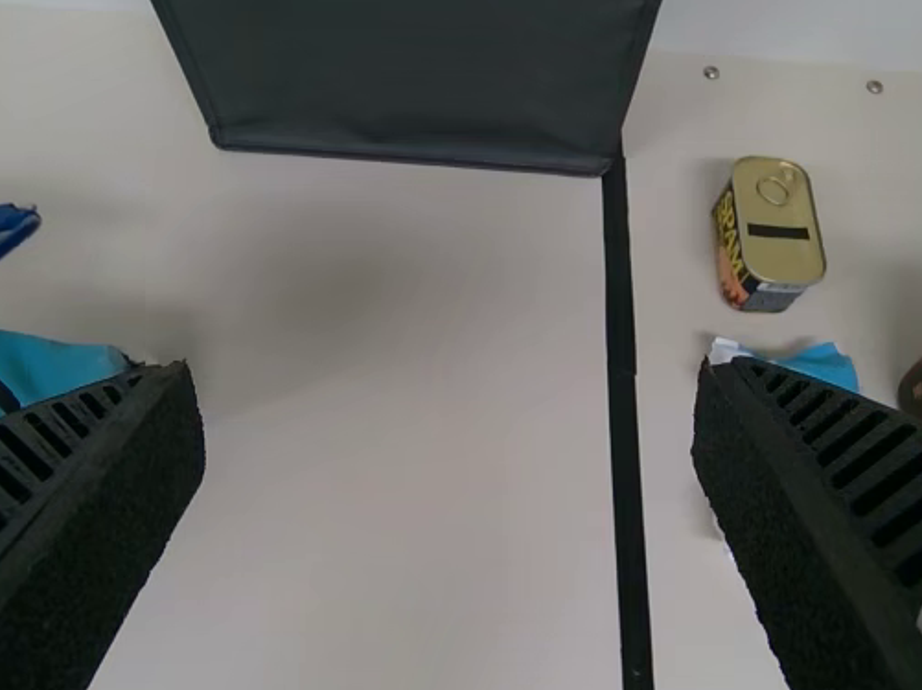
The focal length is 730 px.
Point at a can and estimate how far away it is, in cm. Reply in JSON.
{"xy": [770, 256], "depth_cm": 46.6}
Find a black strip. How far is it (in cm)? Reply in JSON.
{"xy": [615, 197], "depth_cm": 53.2}
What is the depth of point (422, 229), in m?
0.509
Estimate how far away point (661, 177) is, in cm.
54.3
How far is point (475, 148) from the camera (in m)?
0.521
